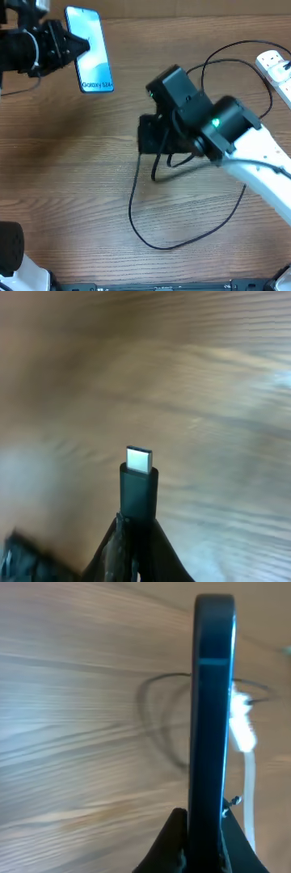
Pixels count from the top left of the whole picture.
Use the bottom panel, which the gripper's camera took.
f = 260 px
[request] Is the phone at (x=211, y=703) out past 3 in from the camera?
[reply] no
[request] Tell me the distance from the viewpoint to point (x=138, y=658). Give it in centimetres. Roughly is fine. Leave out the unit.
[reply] 50
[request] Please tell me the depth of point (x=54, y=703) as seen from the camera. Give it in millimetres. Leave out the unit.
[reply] 402
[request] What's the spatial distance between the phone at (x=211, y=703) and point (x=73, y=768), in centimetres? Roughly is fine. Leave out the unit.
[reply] 37
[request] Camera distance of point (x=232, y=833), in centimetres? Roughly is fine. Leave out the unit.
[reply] 7
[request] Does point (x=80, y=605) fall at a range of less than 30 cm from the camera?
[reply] no
